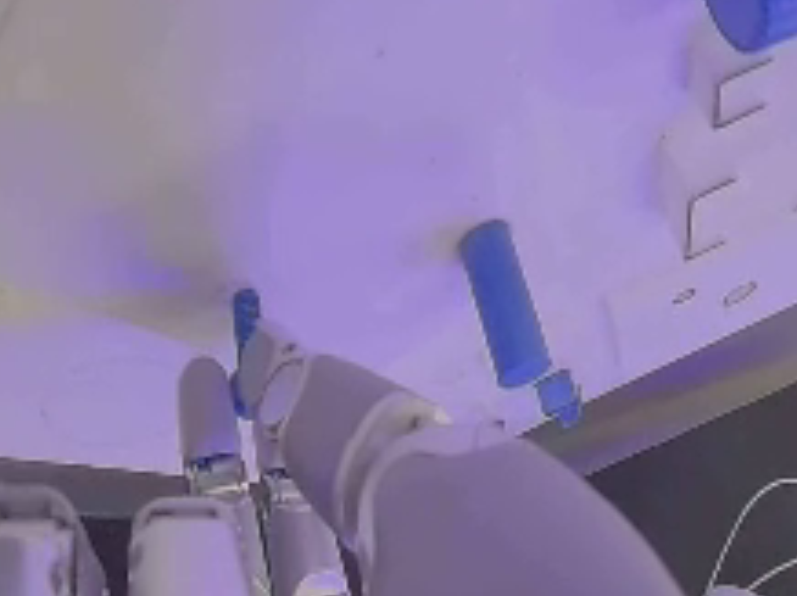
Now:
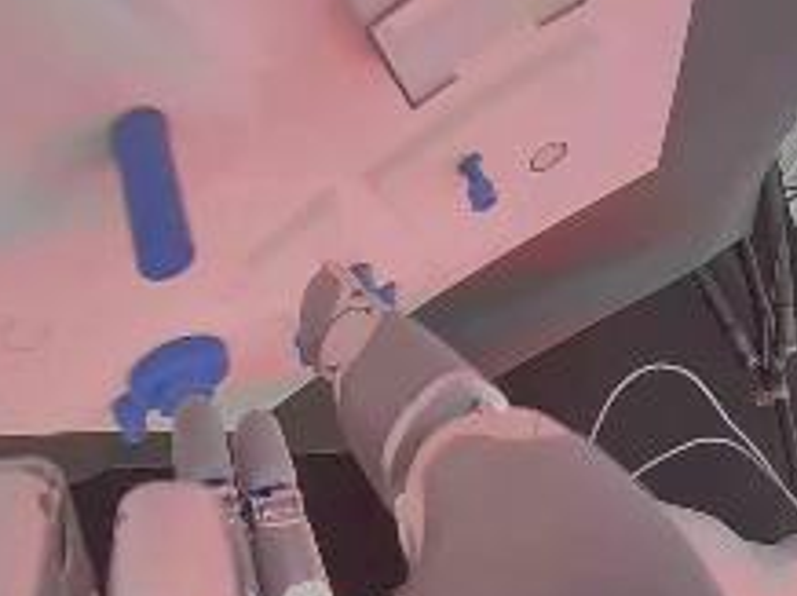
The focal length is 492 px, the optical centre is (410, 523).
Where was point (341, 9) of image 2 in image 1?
[654, 168]
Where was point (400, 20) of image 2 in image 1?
[715, 198]
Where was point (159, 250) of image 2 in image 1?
[530, 362]
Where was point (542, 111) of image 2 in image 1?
[751, 260]
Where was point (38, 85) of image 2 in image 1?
[410, 161]
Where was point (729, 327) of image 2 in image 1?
out of view
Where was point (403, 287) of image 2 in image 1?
[589, 388]
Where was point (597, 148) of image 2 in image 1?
[774, 286]
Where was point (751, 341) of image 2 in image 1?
out of view
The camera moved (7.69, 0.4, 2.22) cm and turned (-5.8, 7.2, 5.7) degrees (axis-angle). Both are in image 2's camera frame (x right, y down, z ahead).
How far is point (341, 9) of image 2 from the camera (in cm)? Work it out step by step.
Same point in image 1: (654, 168)
Lens distortion: too large to triangulate
Depth ≈ 11.7 cm
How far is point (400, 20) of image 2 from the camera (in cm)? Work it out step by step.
Same point in image 1: (715, 198)
Lens distortion: too large to triangulate
Depth ≈ 10.8 cm
